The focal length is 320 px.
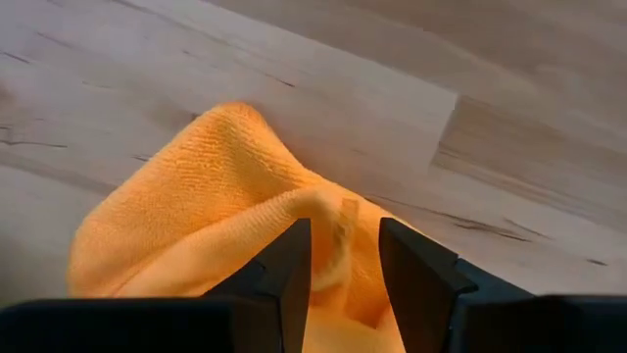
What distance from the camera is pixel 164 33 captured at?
12.9 centimetres

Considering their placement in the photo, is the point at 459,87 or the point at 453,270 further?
the point at 459,87

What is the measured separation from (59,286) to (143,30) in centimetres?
13.5

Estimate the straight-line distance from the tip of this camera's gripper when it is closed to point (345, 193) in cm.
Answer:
2.3

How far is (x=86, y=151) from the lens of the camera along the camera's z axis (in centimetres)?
14.2

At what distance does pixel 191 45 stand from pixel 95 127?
5.7cm

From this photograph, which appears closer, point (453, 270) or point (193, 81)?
point (453, 270)

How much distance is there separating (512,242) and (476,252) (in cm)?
1.8

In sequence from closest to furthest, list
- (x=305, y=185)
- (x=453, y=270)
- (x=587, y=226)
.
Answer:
(x=453, y=270)
(x=305, y=185)
(x=587, y=226)

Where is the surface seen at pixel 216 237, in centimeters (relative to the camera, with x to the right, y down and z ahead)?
(-4.3, 2.5, 13.3)

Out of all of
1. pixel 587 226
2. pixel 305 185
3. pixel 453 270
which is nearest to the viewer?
pixel 453 270

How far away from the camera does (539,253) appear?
15.5 cm

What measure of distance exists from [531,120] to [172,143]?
0.154 metres

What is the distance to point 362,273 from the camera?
0.134 meters

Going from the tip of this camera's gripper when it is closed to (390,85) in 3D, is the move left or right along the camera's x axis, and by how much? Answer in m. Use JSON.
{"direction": "right", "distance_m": 0.019}

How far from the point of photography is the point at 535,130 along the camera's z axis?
0.456ft

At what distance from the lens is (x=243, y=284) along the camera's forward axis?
0.062 meters

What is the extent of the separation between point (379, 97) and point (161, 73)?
93 millimetres

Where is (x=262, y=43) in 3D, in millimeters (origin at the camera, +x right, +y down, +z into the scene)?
(-24, -55, 130)

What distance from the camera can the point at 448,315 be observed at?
0.061 meters

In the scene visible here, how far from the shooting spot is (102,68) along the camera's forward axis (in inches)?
5.23

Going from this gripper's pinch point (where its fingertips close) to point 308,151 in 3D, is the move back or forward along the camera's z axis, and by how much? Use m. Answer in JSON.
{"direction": "forward", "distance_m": 0.033}

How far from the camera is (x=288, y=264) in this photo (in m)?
0.071

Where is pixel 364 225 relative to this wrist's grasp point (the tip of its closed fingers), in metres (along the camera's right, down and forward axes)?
(0.008, 0.001, 0.019)

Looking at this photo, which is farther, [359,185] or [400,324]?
[359,185]

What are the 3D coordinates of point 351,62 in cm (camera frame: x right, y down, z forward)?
(1.3, -4.8, 13.2)

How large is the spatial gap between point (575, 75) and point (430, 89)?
2.40 inches
